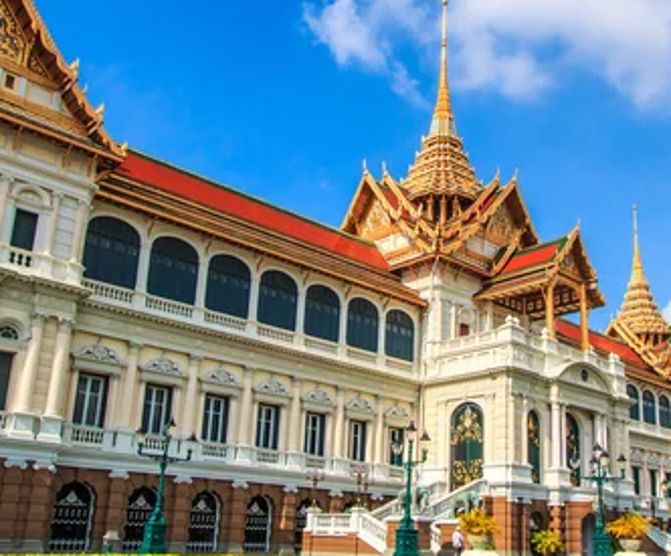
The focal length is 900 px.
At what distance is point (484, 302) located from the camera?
41.1 metres

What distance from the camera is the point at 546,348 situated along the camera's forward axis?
38.0 metres

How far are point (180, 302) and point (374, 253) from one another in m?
13.3

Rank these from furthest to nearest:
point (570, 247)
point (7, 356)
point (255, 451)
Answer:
point (570, 247) > point (255, 451) > point (7, 356)

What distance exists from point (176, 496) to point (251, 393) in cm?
458

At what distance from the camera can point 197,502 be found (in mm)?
30514

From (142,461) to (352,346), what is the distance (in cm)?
1050

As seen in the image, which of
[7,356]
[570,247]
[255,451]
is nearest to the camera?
[7,356]

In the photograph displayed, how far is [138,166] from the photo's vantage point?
3401 centimetres

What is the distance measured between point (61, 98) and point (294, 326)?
11.9 m

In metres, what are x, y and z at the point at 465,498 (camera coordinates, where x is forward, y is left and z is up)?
(34.12, -4.93, -8.25)

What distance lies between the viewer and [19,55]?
90.6 ft

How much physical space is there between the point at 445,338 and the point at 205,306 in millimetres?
11735

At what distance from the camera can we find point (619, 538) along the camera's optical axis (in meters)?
34.2

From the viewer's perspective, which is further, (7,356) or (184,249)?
(184,249)

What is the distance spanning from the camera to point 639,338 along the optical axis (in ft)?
203

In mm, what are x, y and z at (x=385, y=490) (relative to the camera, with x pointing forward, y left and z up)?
(35232, -1959, -8122)

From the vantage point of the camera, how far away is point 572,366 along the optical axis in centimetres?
3820

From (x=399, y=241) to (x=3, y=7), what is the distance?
20507mm

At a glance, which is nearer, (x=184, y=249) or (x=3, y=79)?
(x=3, y=79)

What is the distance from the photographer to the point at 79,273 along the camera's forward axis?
27.5 metres

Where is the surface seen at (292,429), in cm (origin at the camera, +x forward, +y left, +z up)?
(3344, 151, -546)

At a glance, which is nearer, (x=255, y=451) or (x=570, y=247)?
(x=255, y=451)
